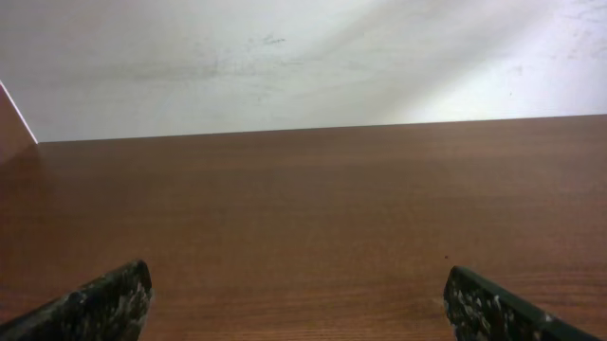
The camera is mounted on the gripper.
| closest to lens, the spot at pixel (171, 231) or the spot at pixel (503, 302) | the spot at pixel (503, 302) |
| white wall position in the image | (303, 57) |
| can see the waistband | false |
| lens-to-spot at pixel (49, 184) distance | 49.8cm |
